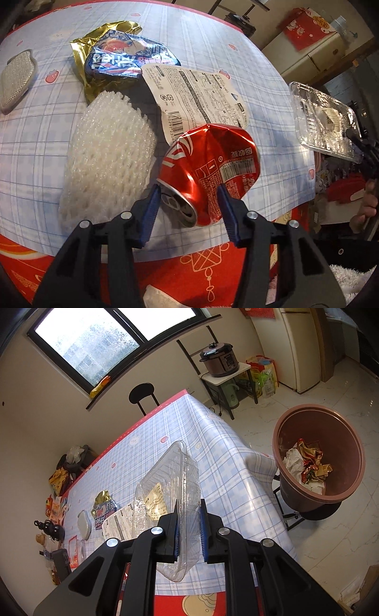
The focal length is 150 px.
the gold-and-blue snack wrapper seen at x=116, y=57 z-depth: 124 millimeters.
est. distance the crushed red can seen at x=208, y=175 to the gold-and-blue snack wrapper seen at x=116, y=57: 159 millimeters.
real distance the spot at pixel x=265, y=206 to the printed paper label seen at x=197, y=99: 188 millimeters.
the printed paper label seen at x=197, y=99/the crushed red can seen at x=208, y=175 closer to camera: The crushed red can.
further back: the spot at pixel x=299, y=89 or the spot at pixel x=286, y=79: The spot at pixel x=286, y=79.
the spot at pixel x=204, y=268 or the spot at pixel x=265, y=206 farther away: The spot at pixel x=265, y=206.
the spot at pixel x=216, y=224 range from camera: 160 millimeters.
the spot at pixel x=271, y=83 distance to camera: 309 millimeters.
